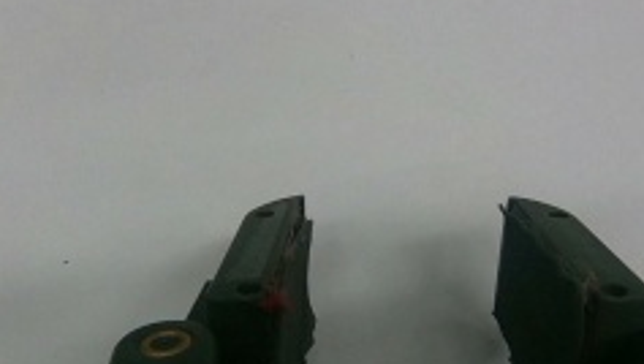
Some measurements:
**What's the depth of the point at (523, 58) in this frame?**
151 millimetres

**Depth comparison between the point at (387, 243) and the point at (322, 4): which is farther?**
the point at (322, 4)

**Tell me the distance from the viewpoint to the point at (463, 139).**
136 millimetres

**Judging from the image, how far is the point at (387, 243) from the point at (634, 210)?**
54 millimetres

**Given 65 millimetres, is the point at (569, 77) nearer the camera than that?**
no

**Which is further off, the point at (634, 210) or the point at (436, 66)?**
the point at (436, 66)

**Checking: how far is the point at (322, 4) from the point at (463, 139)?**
59 millimetres

